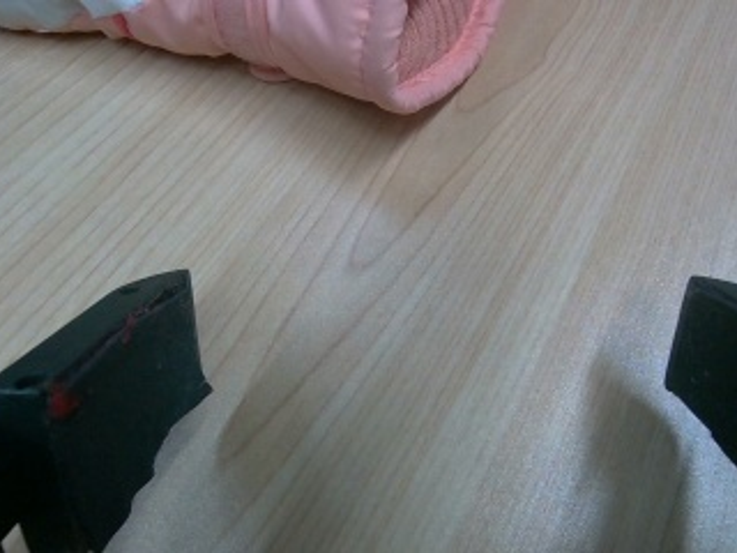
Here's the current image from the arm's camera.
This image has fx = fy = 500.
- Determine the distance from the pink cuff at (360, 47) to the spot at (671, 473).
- It's about 111 millimetres.
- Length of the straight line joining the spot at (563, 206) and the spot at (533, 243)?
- Best guess: 14 millimetres.
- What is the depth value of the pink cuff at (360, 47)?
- Roughly 117 millimetres from the viewpoint.
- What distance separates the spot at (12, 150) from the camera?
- The spot at (12, 150) sits about 152 millimetres away.
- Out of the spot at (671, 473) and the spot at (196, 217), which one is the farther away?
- The spot at (196, 217) is the farther one.
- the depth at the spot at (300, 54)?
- 129 millimetres, roughly.
